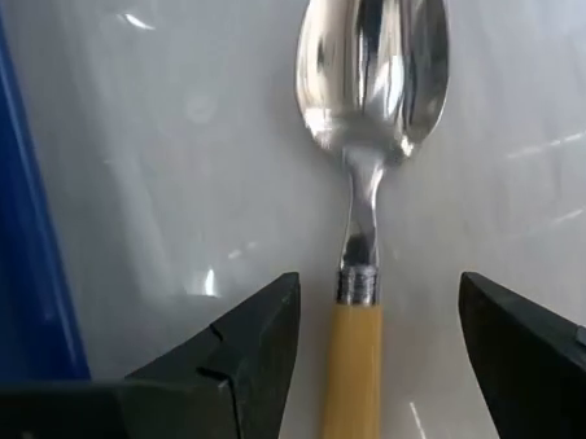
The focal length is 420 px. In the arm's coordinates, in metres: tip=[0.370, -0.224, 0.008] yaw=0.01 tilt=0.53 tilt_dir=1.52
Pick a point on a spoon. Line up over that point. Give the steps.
Spoon: at (359, 188)
Going straight down, the gripper lands at: (387, 296)
Offset right in the picture ~ -0.008 m
Offset up in the picture ~ 0.030 m
Picture right, in the arm's axes = (cos(yaw), sin(yaw)) = (cos(0.01), sin(0.01)) = (1.000, 0.010)
Picture up, in the arm's axes = (-sin(yaw), cos(yaw)) = (-0.010, 1.000)
Move = offset right * picture right + offset up * picture up = -0.008 * (1.000, 0.010) + 0.030 * (-0.010, 1.000) = (-0.008, 0.030) m
New position = tip + move = (0.370, -0.224) + (-0.008, 0.030) = (0.362, -0.194) m
Length of the move = sqrt((-0.008)**2 + 0.030**2) = 0.031 m
Lined up before moving (within 0.02 m)? 0.031 >= 0.02, so no
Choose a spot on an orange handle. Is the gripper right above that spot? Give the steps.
Orange handle: at (353, 382)
Going straight down, the gripper lands at: (387, 296)
Offset right in the picture ~ -0.009 m
Offset up in the picture ~ -0.022 m
Picture right, in the arm's axes = (cos(yaw), sin(yaw)) = (cos(0.01), sin(0.01)) = (1.000, 0.010)
Picture up, in the arm's axes = (-sin(yaw), cos(yaw)) = (-0.010, 1.000)
Move = offset right * picture right + offset up * picture up = -0.009 * (1.000, 0.010) + (-0.022) * (-0.010, 1.000) = (-0.009, -0.022) m
New position = tip + move = (0.370, -0.224) + (-0.009, -0.022) = (0.361, -0.246) m
Length of the move = sqrt((-0.009)**2 + (-0.022)**2) = 0.024 m
Lined up (within 0.02 m)? 0.024 >= 0.02, so no
